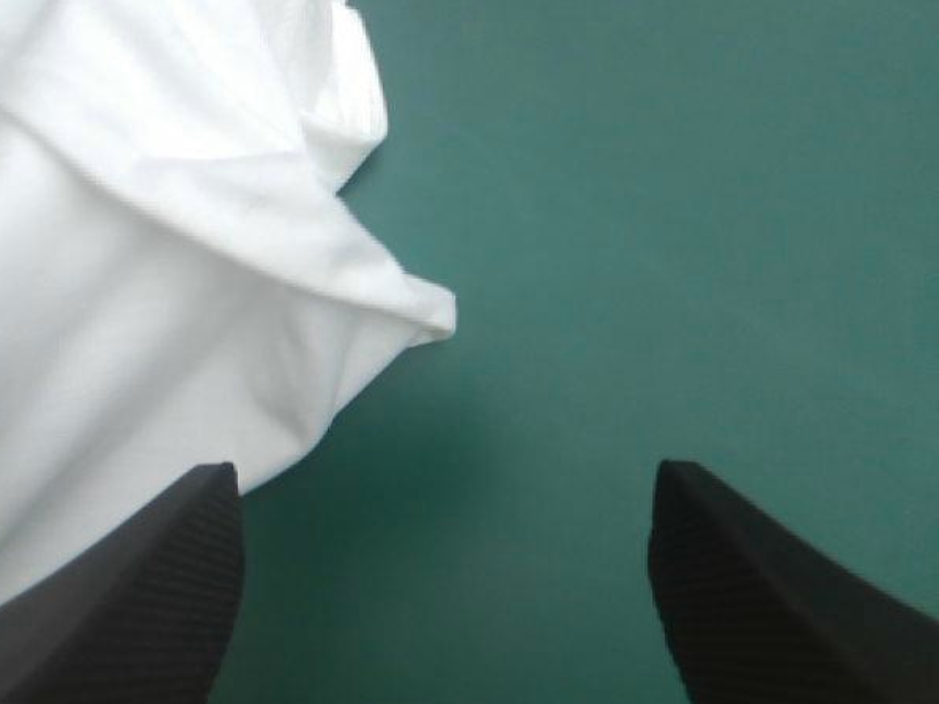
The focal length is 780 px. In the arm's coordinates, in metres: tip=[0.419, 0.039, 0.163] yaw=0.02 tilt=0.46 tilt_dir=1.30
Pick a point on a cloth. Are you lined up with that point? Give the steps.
Cloth: at (163, 298)
Going straight down, the gripper lands at: (390, 456)
Offset right in the image ≈ -0.053 m
Offset up in the image ≈ 0.038 m
Image right, in the arm's axes = (cos(yaw), sin(yaw)) = (cos(0.02), sin(0.02)) = (1.000, 0.020)
Image up, in the arm's axes = (-sin(yaw), cos(yaw)) = (-0.020, 1.000)
Move = offset right × image right + offset up × image up = -0.053 × (1.000, 0.020) + 0.038 × (-0.020, 1.000) = (-0.054, 0.037) m
Goal = tip + move = (0.419, 0.039) + (-0.054, 0.037) = (0.365, 0.076) m
Length of the move = √((-0.054)² + 0.037²) = 0.065 m
Lined up (within 0.02 m)? 0.065 ≥ 0.02, so no
